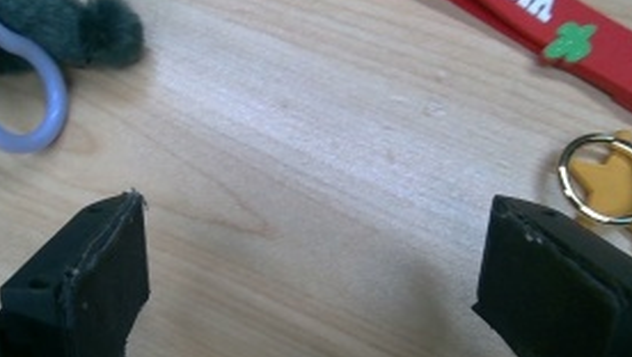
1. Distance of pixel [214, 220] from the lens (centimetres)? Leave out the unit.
11.7
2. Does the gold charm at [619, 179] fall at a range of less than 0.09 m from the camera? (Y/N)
N
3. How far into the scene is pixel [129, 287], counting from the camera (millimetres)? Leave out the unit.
83
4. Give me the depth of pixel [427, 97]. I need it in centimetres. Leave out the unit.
13.3
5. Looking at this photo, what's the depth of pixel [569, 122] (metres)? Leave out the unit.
0.133
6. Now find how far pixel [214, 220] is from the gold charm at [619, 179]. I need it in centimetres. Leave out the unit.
9.8
